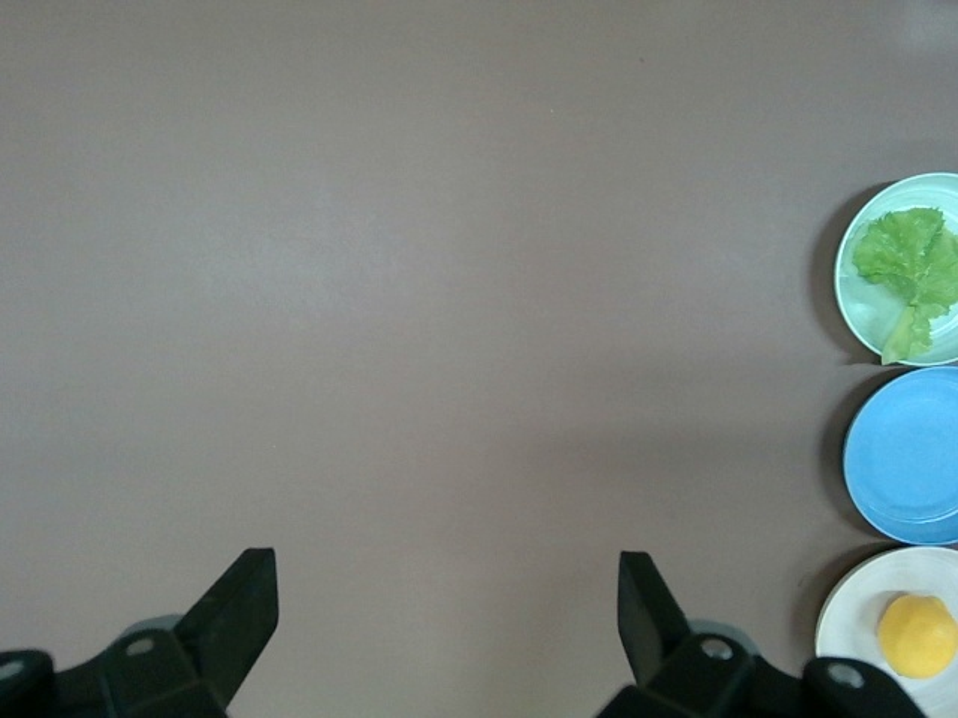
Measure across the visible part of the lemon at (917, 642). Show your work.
Actual size ~ 8.7 cm
Edge pixels: (917, 596), (917, 678)
Size in pixels = 678 - 596 = 82 px
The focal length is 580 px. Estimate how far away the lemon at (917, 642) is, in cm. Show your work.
Depth = focal length * actual size / size in pixels = 580 * 8.7 / 82 = 61.5 cm
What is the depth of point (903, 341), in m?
0.604
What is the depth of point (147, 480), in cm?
65.4
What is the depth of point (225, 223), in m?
0.624
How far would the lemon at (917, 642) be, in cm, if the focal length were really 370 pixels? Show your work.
Depth = focal length * actual size / size in pixels = 370 * 8.7 / 82 = 39.3 cm
